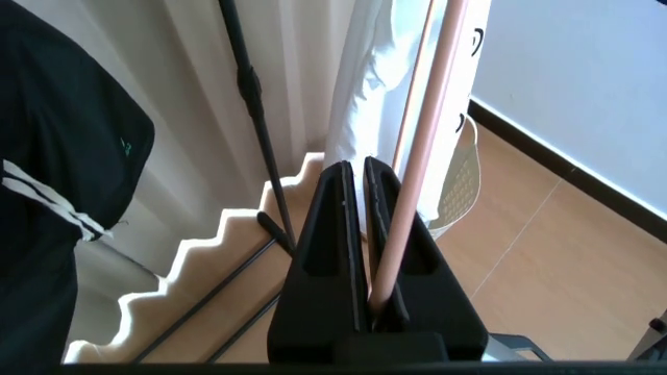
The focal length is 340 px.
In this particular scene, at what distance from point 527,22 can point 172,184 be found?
121.8 cm

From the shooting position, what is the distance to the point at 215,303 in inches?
45.36

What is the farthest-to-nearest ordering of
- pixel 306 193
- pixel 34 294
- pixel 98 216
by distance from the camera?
pixel 306 193
pixel 98 216
pixel 34 294

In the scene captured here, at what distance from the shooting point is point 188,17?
0.649m

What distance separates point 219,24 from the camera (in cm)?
74.8

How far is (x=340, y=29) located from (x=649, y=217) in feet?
4.207

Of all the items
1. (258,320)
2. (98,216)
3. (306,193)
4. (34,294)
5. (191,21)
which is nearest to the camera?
(34,294)

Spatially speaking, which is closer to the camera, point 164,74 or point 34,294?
point 34,294

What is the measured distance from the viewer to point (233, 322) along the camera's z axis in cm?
112.5

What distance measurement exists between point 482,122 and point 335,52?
810 mm

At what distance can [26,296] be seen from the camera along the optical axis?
37.8 centimetres

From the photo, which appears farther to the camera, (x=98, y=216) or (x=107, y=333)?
(x=107, y=333)

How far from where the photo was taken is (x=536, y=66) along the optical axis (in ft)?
3.909

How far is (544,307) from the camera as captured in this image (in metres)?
1.149

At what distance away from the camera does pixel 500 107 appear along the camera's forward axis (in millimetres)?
1404

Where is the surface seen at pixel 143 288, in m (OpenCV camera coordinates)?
(-0.604, 0.313, 1.078)

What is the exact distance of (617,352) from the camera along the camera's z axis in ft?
3.542

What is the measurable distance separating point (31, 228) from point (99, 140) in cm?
18.7

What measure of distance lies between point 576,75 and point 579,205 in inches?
20.53

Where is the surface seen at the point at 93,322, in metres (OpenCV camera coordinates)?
(-0.699, 0.387, 0.984)

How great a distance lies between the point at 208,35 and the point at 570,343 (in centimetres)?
137.1

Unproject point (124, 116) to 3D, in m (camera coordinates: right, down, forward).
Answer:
(-0.361, -0.128, 0.585)

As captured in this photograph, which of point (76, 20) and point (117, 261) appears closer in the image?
point (76, 20)
